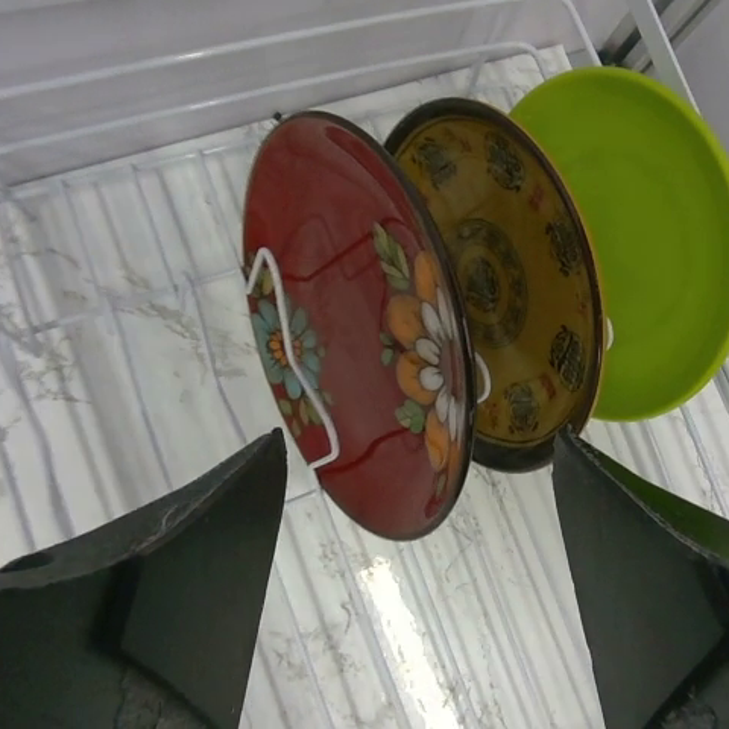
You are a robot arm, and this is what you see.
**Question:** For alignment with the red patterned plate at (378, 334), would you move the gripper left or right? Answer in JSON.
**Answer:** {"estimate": "left"}

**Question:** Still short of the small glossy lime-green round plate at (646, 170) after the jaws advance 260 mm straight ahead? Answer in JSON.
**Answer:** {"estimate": false}

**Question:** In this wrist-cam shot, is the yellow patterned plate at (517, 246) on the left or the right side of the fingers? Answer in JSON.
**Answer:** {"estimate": "right"}

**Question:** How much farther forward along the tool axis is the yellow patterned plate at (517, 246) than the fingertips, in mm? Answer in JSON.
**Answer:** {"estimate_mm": 98}

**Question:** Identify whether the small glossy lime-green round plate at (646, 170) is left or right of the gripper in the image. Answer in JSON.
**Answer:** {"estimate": "right"}

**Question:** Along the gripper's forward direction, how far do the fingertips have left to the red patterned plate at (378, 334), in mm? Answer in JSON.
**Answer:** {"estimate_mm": 63}

